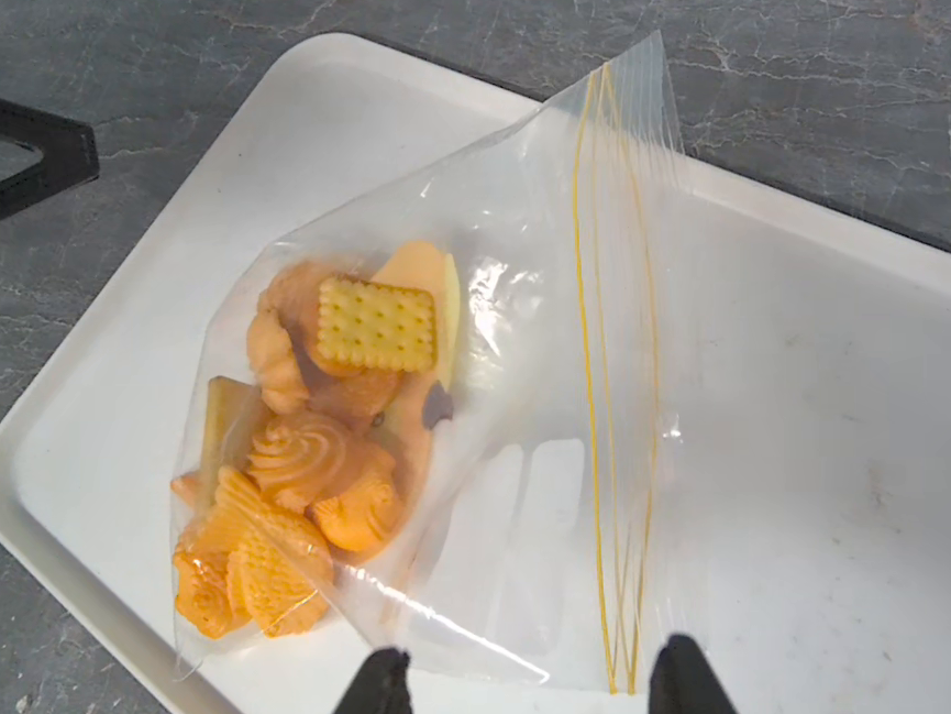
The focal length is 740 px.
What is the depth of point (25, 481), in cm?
33.4
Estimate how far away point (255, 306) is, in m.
0.345
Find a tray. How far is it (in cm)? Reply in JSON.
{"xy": [885, 419], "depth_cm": 26.8}
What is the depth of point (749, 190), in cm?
30.8
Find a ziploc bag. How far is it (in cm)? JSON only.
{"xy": [431, 428], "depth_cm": 30.4}
